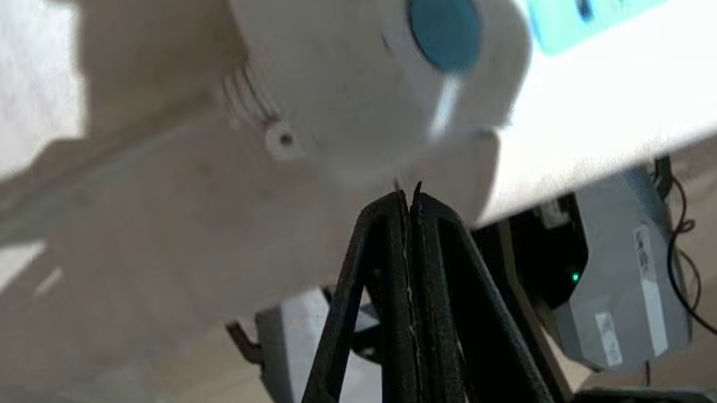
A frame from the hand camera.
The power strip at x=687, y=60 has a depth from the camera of 17 cm.
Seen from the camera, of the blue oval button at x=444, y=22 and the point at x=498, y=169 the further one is the point at x=498, y=169.
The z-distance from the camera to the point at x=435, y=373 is 9 cm.
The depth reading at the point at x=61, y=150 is 15 cm.
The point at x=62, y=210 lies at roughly 16 cm from the camera.
